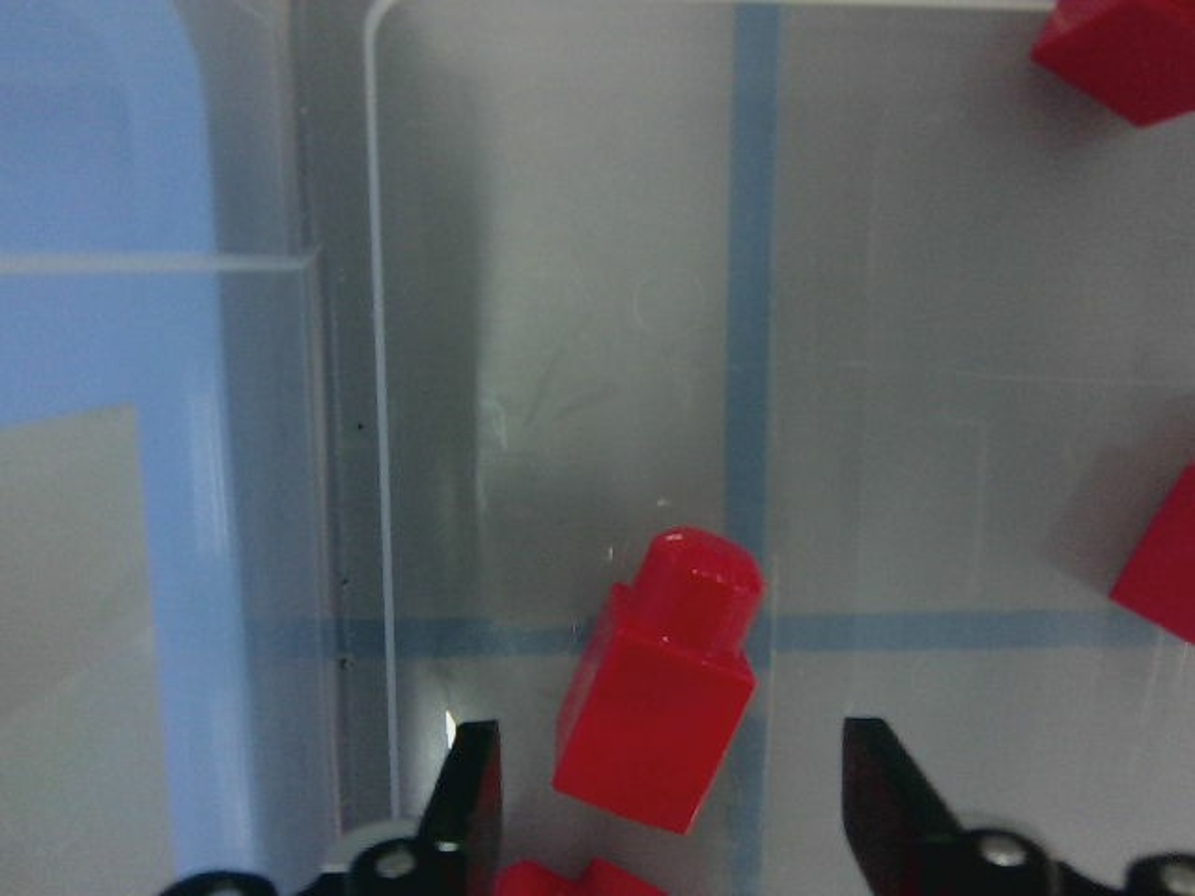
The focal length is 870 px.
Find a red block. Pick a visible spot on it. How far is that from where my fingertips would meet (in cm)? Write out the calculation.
Where the fingertips would meet: pixel (669, 762), depth ≈ 16.0 cm
Red block: pixel (661, 689), depth ≈ 17.4 cm
Forward = object depth - fingertip depth = 17.4 - 16.0 = 1.4 cm
Right of the fingertips ≈ -0.1 cm
Down from the fingertips ≈ -1.0 cm
Straight-line distance = sqrt(forward^2 + right^2 + down^2) = sqrt(1.4^2 + (-0.1)^2 + (-1.0)^2) = 1.7 cm
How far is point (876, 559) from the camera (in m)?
0.209
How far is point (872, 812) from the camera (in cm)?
13.4
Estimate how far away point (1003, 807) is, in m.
0.222
